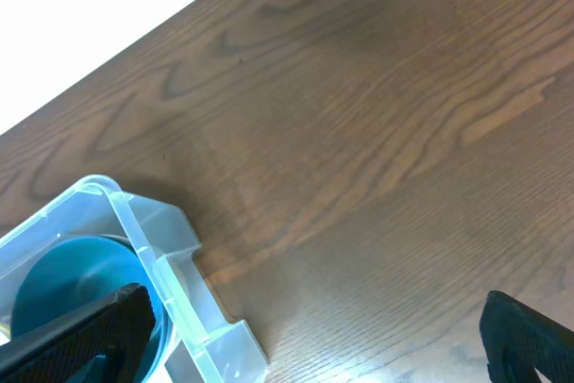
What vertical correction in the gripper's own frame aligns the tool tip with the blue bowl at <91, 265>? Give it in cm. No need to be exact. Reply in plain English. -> The TCP, moving up or down in the end effector's frame to center on the blue bowl at <91, 265>, needs to go 17 cm down.
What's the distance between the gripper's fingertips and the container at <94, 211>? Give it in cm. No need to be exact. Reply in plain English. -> The fingertips are 34 cm from the container at <94, 211>.
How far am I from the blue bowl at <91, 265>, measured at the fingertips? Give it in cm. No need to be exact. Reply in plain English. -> Around 39 cm to the blue bowl at <91, 265>.
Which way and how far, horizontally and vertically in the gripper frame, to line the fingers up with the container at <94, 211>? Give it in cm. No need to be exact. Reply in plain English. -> In the gripper's frame, pointing the fingers straight at the container at <94, 211> calls for a shift of 22 cm left and 9 cm down.
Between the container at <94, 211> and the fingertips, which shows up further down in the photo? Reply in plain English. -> In the photo, the fingertips appear further down.
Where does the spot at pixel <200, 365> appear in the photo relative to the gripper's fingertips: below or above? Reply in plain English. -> In the photo, the spot at pixel <200, 365> is below the gripper's fingertips.
